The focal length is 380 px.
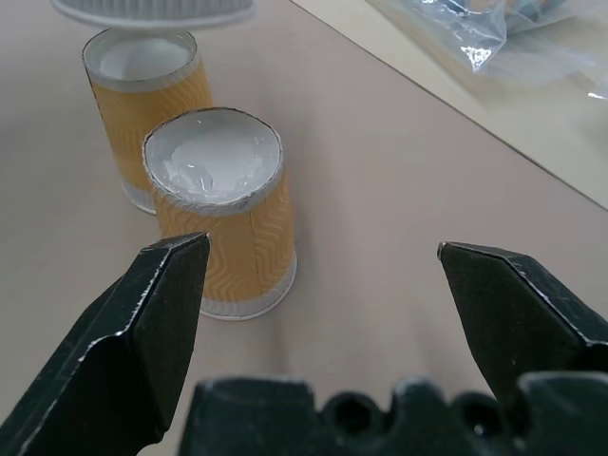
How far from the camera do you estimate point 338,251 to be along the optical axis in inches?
8.76

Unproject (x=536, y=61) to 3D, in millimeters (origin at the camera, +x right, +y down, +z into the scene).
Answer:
(231, -162, 360)

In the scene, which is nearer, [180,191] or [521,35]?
[180,191]

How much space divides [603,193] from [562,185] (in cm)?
2.9

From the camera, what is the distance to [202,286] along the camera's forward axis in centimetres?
9.8

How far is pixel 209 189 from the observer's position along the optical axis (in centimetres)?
14.1

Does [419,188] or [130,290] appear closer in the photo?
[130,290]

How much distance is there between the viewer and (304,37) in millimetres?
371

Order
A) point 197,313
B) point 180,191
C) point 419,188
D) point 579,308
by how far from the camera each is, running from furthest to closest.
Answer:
point 419,188
point 180,191
point 197,313
point 579,308

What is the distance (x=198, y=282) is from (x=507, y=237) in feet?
0.70

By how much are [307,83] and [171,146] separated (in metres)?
0.20

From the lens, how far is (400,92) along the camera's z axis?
12.82 inches

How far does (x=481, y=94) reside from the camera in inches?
12.80

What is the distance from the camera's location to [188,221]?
14.3cm

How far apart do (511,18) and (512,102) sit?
3.78 inches

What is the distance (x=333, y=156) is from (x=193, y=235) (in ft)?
0.62

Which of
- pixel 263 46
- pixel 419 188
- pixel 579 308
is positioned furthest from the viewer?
pixel 263 46

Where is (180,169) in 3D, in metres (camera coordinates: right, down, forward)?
(-0.046, -0.023, 0.146)

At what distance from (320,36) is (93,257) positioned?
0.980ft

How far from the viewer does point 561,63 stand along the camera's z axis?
0.36m

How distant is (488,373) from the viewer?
0.08m

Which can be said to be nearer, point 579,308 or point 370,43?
point 579,308

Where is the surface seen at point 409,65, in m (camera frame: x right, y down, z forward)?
(0.103, -0.151, 0.346)
